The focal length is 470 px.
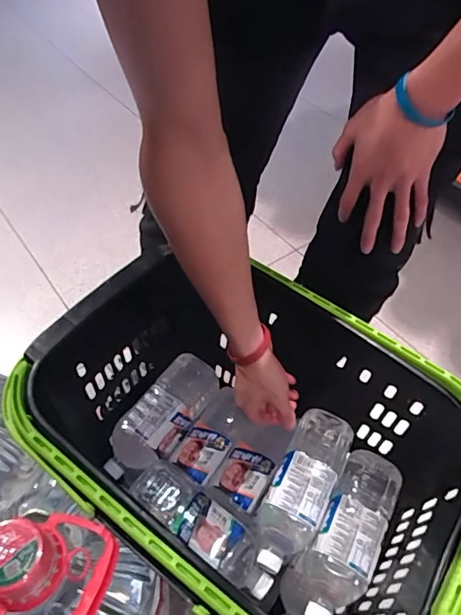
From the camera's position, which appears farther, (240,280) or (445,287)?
(445,287)

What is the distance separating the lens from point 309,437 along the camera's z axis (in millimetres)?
707

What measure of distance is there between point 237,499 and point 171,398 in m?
0.184

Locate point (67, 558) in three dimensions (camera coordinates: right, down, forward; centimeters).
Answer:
(-16.2, 25.0, 46.4)

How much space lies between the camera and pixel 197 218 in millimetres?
442

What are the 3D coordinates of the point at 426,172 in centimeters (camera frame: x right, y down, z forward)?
(22.7, -15.6, 54.3)

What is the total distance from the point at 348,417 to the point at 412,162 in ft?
1.223

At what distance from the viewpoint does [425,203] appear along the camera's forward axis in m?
0.562

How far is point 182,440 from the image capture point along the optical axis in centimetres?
78.3

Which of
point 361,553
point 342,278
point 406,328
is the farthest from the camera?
point 406,328

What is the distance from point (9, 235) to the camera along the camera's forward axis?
4.947 feet

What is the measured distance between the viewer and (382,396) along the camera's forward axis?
2.084 feet

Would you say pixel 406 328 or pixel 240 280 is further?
pixel 406 328

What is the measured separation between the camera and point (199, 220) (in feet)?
1.456

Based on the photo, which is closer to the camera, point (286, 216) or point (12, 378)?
point (12, 378)

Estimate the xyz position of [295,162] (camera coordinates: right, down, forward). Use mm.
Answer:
(194, -430, 1391)

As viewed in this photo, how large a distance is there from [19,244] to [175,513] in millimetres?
1138

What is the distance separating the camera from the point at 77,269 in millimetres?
1274

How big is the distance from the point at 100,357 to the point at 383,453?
439 millimetres

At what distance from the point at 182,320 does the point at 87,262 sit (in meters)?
0.678

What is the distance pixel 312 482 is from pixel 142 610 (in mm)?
260

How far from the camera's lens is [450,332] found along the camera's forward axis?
1198mm

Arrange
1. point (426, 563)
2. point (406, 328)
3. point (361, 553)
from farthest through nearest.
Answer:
point (406, 328), point (361, 553), point (426, 563)
